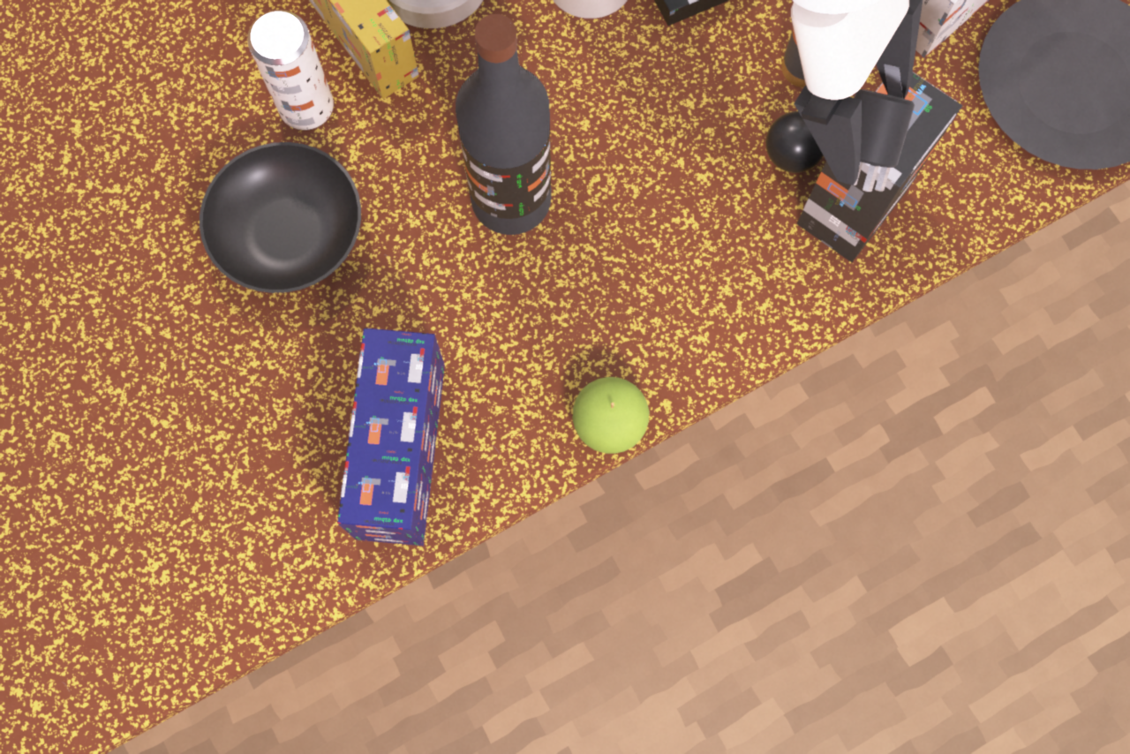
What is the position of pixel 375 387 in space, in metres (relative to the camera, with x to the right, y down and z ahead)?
(-0.157, 0.008, 1.063)

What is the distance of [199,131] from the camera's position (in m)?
1.231

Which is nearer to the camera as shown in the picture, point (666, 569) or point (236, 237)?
point (236, 237)

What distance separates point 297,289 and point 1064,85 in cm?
75.6

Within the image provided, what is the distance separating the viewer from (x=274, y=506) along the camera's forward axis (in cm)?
113.8

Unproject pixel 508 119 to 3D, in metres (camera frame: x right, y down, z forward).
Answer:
(-0.044, -0.201, 1.001)

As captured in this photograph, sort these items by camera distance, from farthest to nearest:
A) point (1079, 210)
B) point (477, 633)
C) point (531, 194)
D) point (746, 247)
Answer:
1. point (1079, 210)
2. point (477, 633)
3. point (746, 247)
4. point (531, 194)

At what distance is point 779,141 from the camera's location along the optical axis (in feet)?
3.866

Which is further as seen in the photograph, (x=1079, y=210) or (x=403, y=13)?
(x=1079, y=210)

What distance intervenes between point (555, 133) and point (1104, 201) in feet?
3.680

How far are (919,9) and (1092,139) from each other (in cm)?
52.8

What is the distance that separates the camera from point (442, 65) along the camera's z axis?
1250 millimetres

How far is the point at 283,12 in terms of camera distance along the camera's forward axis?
1.114 metres

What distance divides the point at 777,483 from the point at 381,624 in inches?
23.61

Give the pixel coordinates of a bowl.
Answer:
[280, 217]

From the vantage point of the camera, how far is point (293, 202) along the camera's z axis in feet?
3.963

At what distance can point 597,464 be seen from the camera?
114.8 centimetres

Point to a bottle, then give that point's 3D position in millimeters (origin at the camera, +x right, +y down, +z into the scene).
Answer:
[505,133], at (-47, -192, 1012)

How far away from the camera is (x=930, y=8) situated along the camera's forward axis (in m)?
1.191
